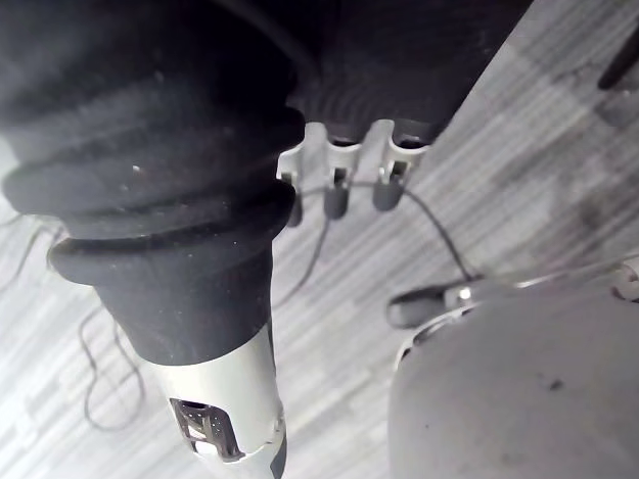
1. For this image, determine the depth of the spot at pixel (115, 202).
(a) 51 millimeters
(b) 109 millimeters
(c) 24 millimeters
(d) 230 millimeters
a
2. distance camera the spot at pixel (499, 238)
(a) 562 millimeters
(b) 267 millimeters
a
3. I want to know how far the spot at pixel (291, 272) is from the camera.
(a) 679 millimeters
(b) 393 millimeters
a
4. What's the camera depth reading for the spot at pixel (256, 287)?
(a) 68 millimeters
(b) 32 millimeters
a
5. Distance from camera to the spot at pixel (50, 424): does it exceed 500 millimeters?
(a) Yes
(b) No
a
6. Compute the depth of the spot at pixel (393, 231) in camera coordinates.
(a) 617 millimeters
(b) 1220 millimeters
(c) 158 millimeters
(d) 312 millimeters
a
7. does the spot at pixel (473, 124) exceed 200 millimeters in distance from the camera
(a) No
(b) Yes
b
